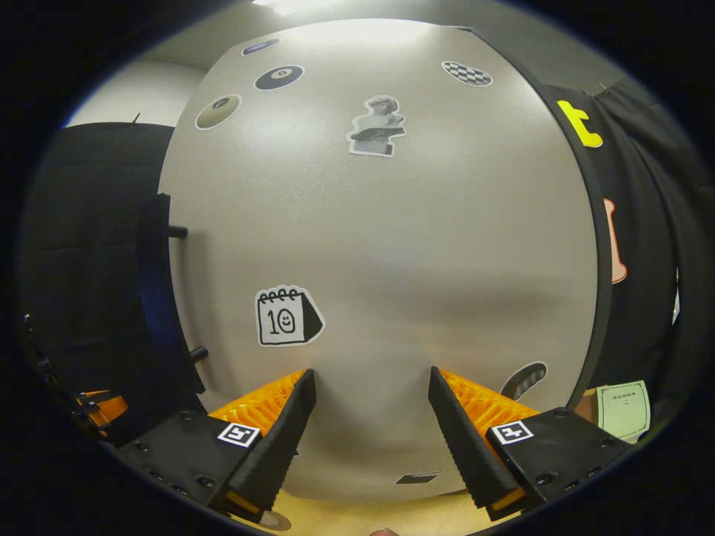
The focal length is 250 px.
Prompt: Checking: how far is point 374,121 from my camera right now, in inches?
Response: 5.6

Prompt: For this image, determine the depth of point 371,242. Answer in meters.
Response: 0.142

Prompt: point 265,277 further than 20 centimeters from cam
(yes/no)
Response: no

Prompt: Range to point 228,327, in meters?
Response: 0.145

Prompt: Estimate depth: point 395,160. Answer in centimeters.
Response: 14.2

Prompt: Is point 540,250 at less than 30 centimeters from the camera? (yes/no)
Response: yes

